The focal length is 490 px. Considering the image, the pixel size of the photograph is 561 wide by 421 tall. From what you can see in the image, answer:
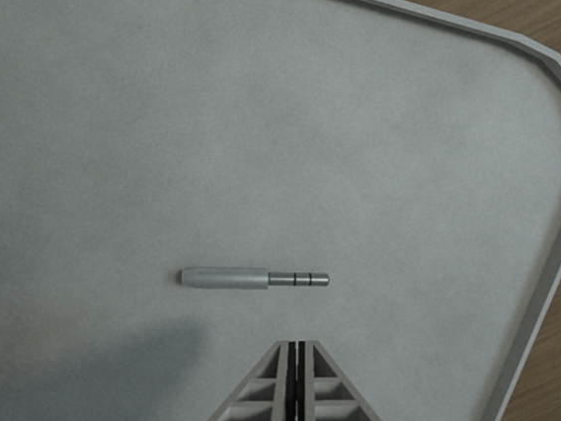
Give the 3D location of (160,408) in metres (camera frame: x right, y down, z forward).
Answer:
(-0.063, 0.104, 0.262)

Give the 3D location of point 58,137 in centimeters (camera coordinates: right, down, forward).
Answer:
(-9.6, -3.1, 21.6)

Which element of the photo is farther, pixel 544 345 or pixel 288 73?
pixel 544 345

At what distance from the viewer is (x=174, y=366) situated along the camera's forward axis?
25.5 centimetres

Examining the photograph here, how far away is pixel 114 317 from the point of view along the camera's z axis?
24.4 centimetres

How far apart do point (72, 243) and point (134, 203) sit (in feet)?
0.115

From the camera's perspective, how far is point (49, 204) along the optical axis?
22.5 centimetres

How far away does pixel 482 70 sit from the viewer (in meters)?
0.222

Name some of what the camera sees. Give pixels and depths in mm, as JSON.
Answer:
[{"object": "tray", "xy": [270, 174], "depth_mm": 228}, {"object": "plug", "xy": [248, 278], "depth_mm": 233}]

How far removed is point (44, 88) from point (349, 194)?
14.0cm

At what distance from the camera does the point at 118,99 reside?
0.213m

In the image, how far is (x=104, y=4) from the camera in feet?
0.662

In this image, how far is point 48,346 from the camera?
0.246 m

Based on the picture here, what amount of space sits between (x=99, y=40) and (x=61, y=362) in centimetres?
15.6

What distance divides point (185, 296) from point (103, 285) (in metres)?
0.039

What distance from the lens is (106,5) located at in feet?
0.662
